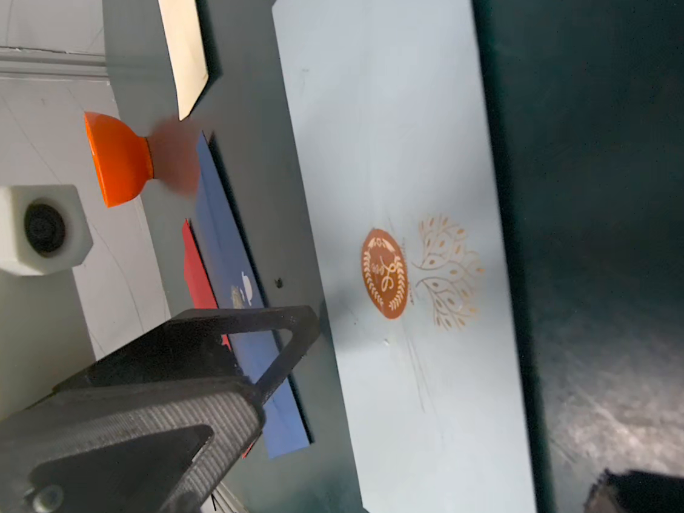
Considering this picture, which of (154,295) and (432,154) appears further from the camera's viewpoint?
(154,295)

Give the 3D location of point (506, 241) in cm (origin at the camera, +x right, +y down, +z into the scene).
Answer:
(4.2, -0.3, 9.9)

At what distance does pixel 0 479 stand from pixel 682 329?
174 mm

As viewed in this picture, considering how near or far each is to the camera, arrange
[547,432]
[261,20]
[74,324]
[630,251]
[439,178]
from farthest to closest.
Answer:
[261,20] > [74,324] > [439,178] > [547,432] > [630,251]

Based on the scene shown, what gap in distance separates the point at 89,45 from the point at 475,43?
2.836 ft

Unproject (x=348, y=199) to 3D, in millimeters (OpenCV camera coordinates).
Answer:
(4, -20, 161)

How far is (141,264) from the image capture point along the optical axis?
788mm

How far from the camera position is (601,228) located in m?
0.08

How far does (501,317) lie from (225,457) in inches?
3.78

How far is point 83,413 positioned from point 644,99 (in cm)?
15.8

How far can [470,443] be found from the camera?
0.12m

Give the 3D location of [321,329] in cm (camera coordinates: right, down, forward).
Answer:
(-0.9, 3.4, 20.2)

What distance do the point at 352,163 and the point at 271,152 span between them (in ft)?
0.26

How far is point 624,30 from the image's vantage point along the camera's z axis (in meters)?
0.07

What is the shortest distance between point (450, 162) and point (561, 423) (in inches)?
2.74

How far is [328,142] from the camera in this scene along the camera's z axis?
0.17 meters

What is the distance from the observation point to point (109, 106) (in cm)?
80.8

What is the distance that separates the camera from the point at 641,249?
0.237 ft

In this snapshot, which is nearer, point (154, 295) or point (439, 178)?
point (439, 178)

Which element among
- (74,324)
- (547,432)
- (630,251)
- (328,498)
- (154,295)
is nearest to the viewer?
(630,251)

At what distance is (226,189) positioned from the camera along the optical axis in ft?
0.98

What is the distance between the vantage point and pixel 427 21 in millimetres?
113

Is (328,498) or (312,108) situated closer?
(312,108)
